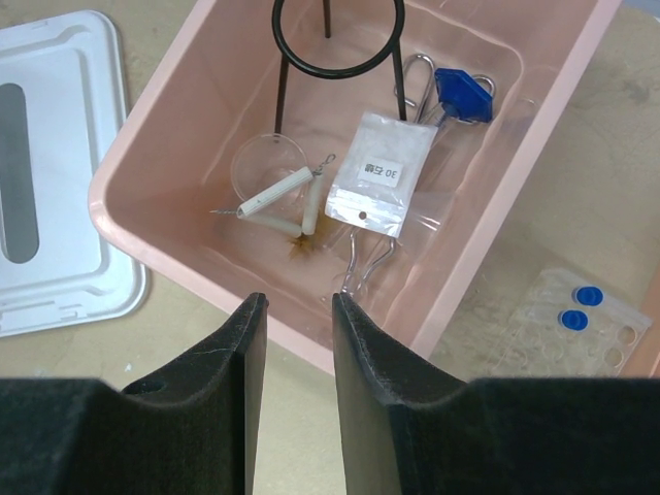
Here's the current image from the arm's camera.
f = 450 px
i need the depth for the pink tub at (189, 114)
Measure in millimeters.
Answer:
I'd estimate 291 mm.
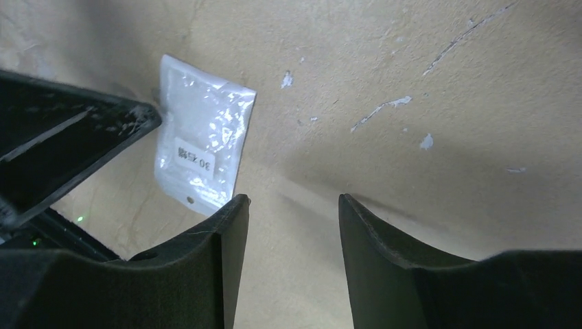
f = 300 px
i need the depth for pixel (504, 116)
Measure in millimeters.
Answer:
I'd estimate 116 mm.
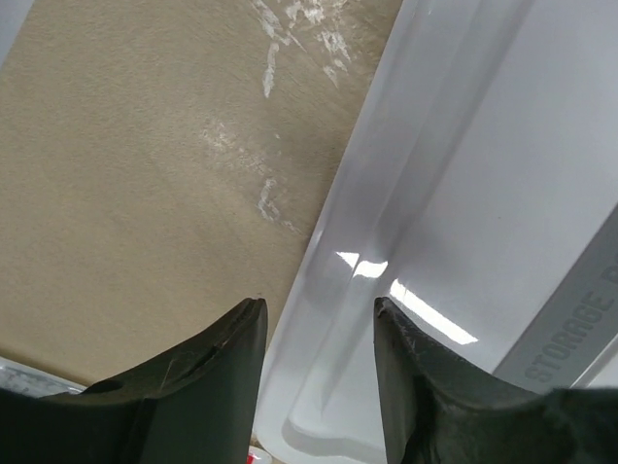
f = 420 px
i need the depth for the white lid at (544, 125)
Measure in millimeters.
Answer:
I'd estimate 136 mm.
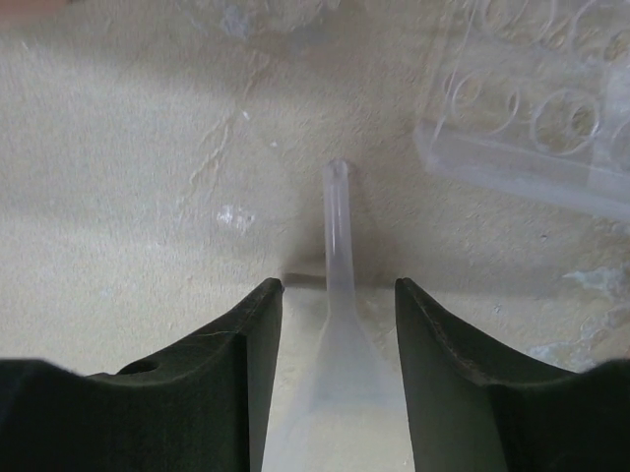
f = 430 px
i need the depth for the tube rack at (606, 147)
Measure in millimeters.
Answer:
I'd estimate 124 mm.
